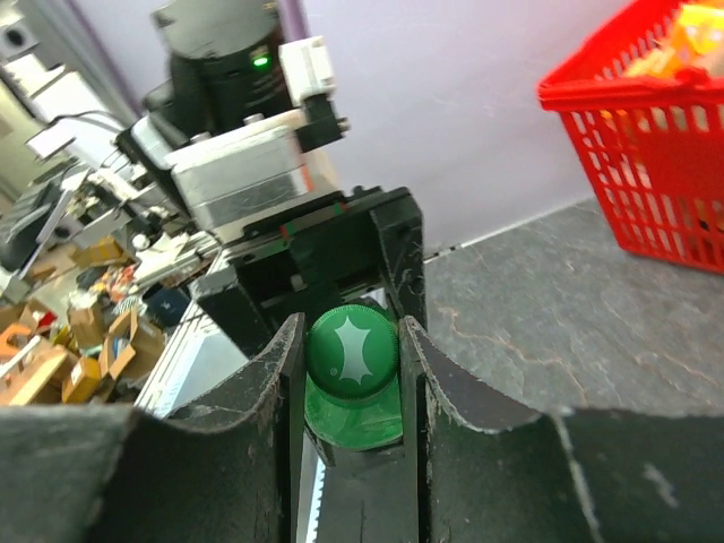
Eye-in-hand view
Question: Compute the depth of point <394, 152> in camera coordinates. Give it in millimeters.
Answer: 722 millimeters.

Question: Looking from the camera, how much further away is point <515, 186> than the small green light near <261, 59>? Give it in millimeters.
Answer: 540 millimeters.

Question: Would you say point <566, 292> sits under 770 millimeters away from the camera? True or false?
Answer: True.

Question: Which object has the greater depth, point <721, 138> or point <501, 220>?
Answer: Point <501, 220>.

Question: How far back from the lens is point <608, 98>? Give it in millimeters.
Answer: 386 millimeters.

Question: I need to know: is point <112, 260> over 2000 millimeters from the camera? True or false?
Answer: True.

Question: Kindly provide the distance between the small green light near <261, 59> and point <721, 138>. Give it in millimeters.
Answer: 365 millimeters.

